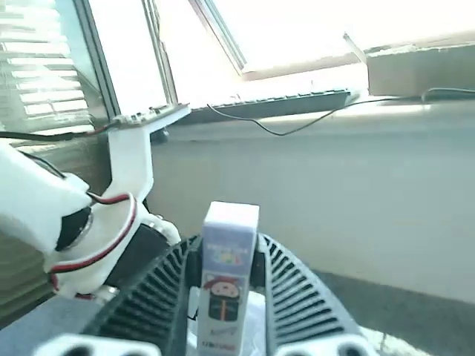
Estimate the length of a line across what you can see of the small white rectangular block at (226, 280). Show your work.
Real size ≈ 1.7 cm
Edge pixels: (201, 278), (249, 282)
Size in pixels = √((249 − 201)² + (282 − 278)²) = 48 px
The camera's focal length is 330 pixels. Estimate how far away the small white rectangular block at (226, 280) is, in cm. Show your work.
Distance = focal length × real size ÷ size in pixels = 330 × 1.7 ÷ 48 = 11.7 cm
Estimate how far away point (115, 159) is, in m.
0.186
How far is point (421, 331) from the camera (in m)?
0.416
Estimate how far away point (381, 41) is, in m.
0.762
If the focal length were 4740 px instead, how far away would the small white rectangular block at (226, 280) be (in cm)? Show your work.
Distance = focal length × real size ÷ size in pixels = 4740 × 1.7 ÷ 48 = 167.9 cm
